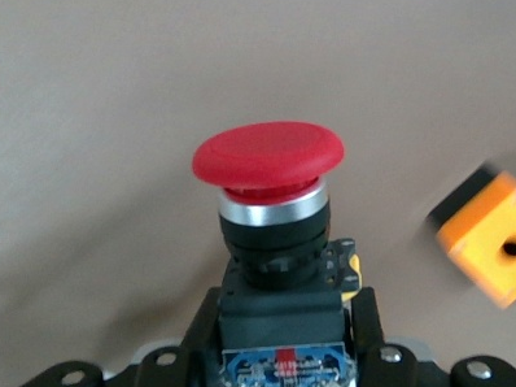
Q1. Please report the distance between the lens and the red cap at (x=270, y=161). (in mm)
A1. Close to 126 millimeters.

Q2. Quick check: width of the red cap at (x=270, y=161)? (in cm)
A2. 4 centimeters, roughly.

